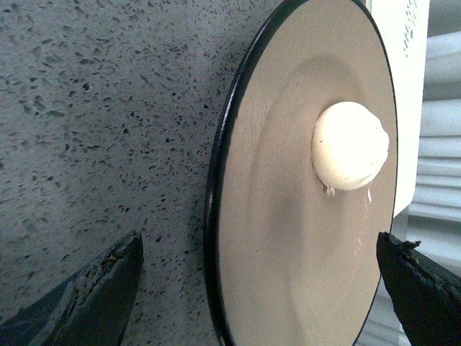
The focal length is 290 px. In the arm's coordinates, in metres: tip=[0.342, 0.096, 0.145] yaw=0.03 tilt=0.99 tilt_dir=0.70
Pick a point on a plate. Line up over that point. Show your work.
Plate: pixel (292, 272)
Spot straight below the gripper: (237, 238)
Error right in the image ≈ 0.086 m
Error up in the image ≈ -0.037 m
Image right, in the arm's axes = (cos(yaw), sin(yaw)) = (cos(0.03), sin(0.03)) = (1.000, 0.030)
Image up, in the arm's axes = (-sin(yaw), cos(yaw)) = (-0.030, 1.000)
Move = error right × image right + error up × image up = 0.086 × (1.000, 0.030) + (-0.037) × (-0.030, 1.000) = (0.087, -0.034) m
Goal = tip + move = (0.342, 0.096) + (0.087, -0.034) = (0.429, 0.062) m
Distance to move = √(0.087² + (-0.034)²) = 0.093 m
Already lined up (within 0.02 m)? 0.093 ≥ 0.02, so no
